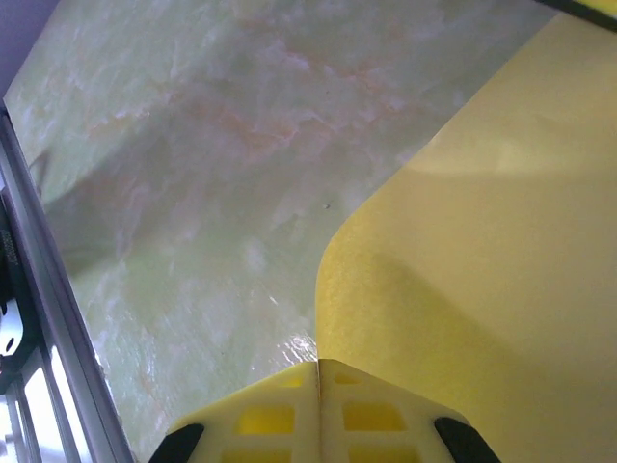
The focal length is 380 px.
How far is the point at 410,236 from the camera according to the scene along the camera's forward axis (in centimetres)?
13.1

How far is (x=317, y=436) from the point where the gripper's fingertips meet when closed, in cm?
3.4

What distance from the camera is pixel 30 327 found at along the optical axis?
24.9cm

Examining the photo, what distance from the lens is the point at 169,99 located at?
0.783ft

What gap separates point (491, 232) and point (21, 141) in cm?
43.2

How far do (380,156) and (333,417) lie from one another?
4.07 inches

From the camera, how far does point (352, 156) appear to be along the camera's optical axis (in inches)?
5.99

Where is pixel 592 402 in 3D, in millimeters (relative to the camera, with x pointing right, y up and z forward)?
(71, -43, 94)

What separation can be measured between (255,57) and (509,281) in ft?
0.551

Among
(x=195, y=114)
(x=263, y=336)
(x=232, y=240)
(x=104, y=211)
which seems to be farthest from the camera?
(x=104, y=211)

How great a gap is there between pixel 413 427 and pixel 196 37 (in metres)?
0.257

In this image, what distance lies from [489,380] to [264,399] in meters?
0.071

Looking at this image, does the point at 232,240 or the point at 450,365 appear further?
the point at 232,240

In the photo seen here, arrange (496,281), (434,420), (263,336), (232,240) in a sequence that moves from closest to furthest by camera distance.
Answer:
(434,420) < (496,281) < (263,336) < (232,240)

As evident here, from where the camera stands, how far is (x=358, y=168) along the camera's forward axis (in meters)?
0.149

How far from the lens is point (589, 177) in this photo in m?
0.107

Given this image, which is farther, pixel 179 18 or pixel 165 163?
pixel 179 18

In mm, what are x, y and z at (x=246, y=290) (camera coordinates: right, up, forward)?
(-28, -25, 163)

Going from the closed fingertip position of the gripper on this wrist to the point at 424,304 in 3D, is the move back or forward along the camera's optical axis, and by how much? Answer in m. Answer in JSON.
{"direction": "forward", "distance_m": 0.030}

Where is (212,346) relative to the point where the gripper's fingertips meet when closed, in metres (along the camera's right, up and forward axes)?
(-0.045, -0.014, 0.072)

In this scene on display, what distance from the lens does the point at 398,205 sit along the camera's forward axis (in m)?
0.136

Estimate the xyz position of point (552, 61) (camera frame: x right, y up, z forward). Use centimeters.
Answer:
(7.8, 5.5, 12.0)

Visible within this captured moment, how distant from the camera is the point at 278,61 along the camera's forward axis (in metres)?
0.192

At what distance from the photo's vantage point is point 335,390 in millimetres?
74

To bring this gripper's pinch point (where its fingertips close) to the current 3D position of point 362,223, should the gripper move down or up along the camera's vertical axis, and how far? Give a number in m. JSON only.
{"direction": "up", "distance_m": 0.040}

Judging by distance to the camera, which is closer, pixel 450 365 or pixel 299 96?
pixel 450 365

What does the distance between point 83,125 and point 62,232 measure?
90mm
